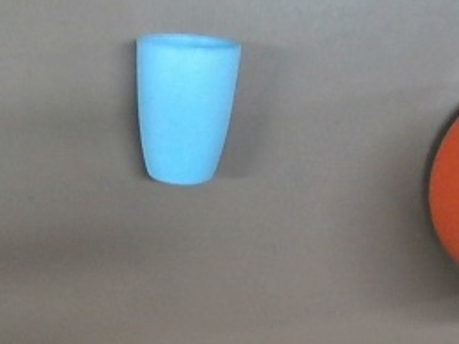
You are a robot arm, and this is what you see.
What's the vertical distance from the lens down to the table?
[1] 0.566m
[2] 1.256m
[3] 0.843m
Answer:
[1] 0.566m
